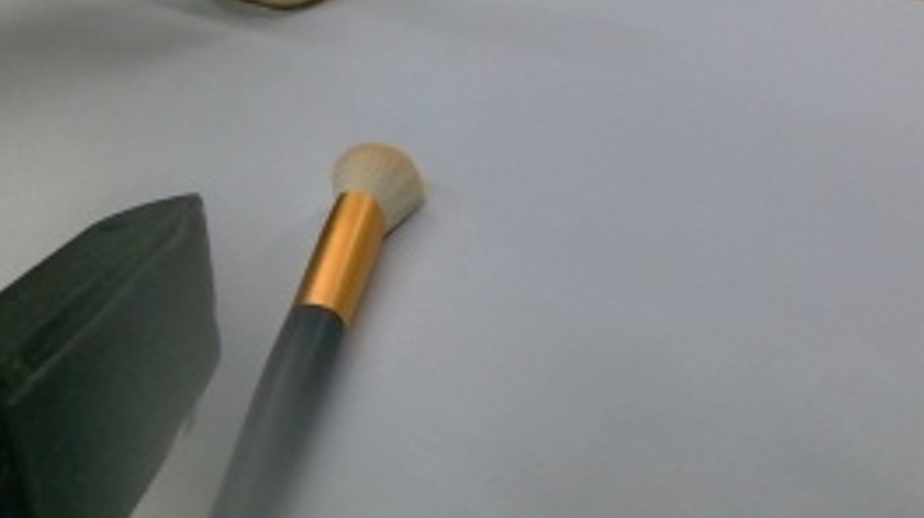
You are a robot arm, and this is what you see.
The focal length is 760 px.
est. distance the makeup brush at x=372, y=176 to the gold ferrule at x=334, y=285 - 5 cm
depth order the gold ferrule at x=334, y=285 vs the makeup brush at x=372, y=176 - farther - the makeup brush
